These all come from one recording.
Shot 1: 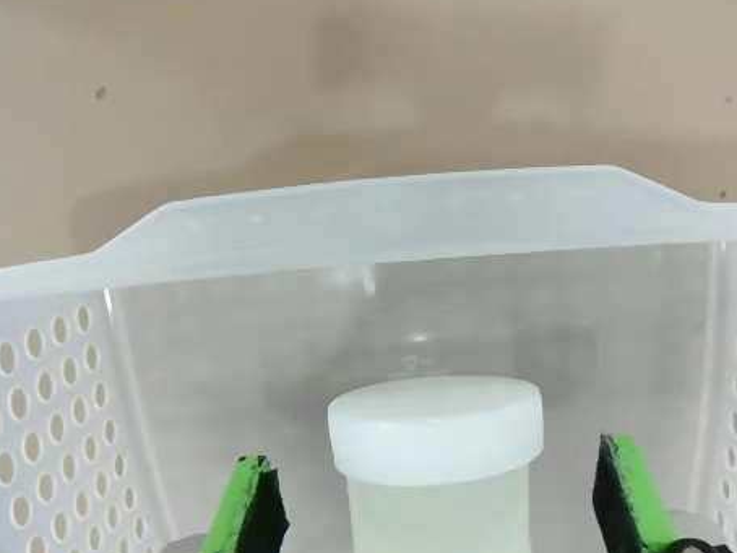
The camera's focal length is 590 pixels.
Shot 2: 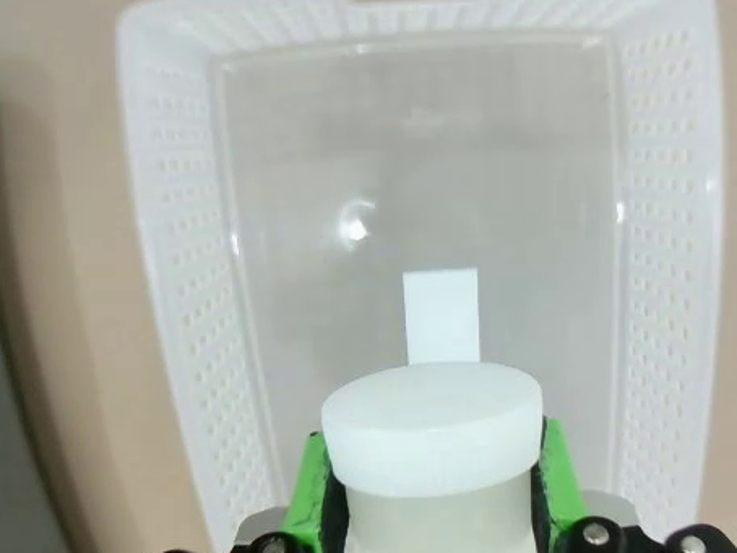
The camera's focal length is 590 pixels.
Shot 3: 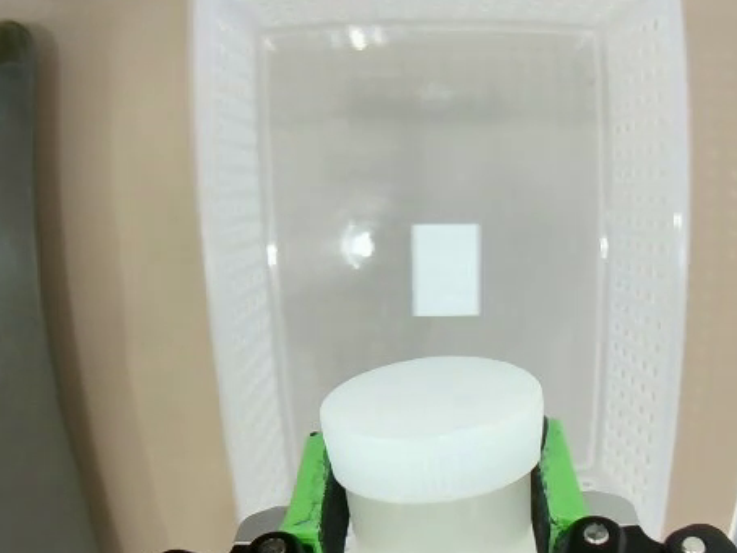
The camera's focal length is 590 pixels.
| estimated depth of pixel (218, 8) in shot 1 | 157 mm |
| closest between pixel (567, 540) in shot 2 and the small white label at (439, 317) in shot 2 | pixel (567, 540) in shot 2 |
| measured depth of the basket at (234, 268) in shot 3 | 275 mm |
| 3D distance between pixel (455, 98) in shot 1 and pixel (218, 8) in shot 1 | 73 mm |
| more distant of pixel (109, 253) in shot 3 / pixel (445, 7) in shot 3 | pixel (109, 253) in shot 3 |
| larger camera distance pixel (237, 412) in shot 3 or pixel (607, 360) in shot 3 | pixel (607, 360) in shot 3 |
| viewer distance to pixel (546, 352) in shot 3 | 327 mm |
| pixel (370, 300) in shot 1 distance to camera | 168 mm |
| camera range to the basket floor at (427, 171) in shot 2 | 269 mm |
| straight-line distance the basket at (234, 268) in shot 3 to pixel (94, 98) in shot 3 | 145 mm |
